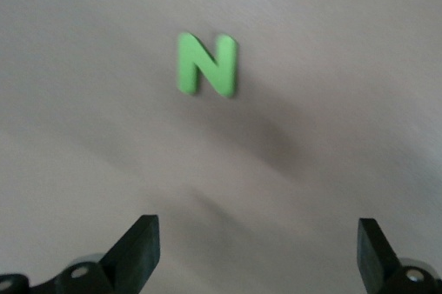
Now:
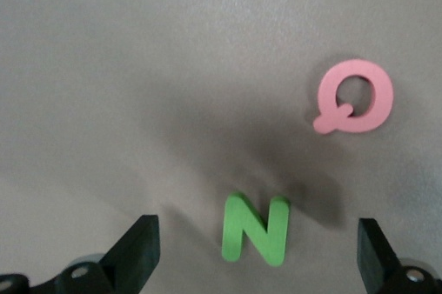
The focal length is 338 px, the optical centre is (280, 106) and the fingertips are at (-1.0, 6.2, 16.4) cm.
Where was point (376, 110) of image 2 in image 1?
out of view
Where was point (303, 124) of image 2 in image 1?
out of view
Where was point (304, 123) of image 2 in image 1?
out of view
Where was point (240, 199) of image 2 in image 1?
[191, 36]
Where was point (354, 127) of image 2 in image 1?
out of view
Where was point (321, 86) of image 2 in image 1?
out of view
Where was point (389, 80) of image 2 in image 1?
out of view
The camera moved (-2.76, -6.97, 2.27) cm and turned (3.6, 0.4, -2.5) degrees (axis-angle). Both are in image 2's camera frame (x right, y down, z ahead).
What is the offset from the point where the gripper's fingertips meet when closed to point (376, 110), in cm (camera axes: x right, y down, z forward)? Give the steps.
In image 1: out of view, so can't triangulate
Estimated depth: about 14.9 cm
Right of the camera = (x - centre x) * depth / focal length = (376 - 280) * 14.9 / 338 = 4.2 cm
Down from the camera = (y - centre y) * depth / focal length = (110 - 106) * 14.9 / 338 = 0.2 cm
Offset = (right, down, depth) - fingertips = (4.2, 0.2, 14.9) - (-1.0, 6.2, 16.4) = (5.2, -6.0, -1.5) cm
Would the fingertips close on that exact spot? no
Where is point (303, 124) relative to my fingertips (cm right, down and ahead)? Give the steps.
In image 1: out of view, so can't triangulate
Estimated depth: about 15.7 cm
Right of the camera = (x - centre x) * depth / focal length = (303 - 280) * 15.7 / 338 = 1.1 cm
Down from the camera = (y - centre y) * depth / focal length = (124 - 106) * 15.7 / 338 = 0.8 cm
Offset = (right, down, depth) - fingertips = (1.1, 0.8, 15.7) - (-1.0, 6.2, 16.4) = (2.1, -5.4, -0.7) cm
Would the fingertips close on that exact spot? no
